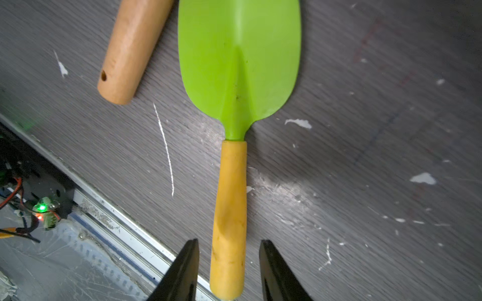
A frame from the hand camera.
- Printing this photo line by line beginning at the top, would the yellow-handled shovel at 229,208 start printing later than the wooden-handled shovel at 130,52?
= yes
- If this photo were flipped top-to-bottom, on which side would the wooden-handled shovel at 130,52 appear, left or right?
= left
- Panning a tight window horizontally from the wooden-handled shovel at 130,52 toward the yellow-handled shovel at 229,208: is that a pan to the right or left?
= right
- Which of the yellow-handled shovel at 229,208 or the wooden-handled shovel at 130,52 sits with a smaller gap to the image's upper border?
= the wooden-handled shovel
